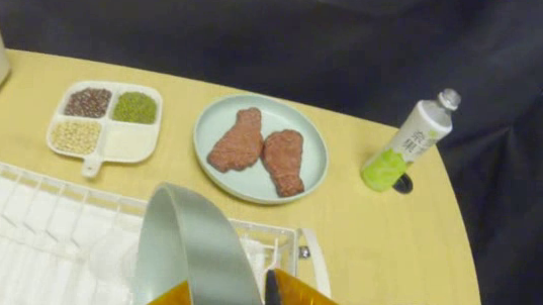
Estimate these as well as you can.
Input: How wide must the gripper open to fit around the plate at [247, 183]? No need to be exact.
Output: About 21 centimeters, judging by the image.
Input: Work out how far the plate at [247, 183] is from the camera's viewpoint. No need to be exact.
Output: Around 45 centimeters.
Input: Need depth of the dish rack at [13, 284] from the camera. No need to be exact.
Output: Depth: 26 centimeters.
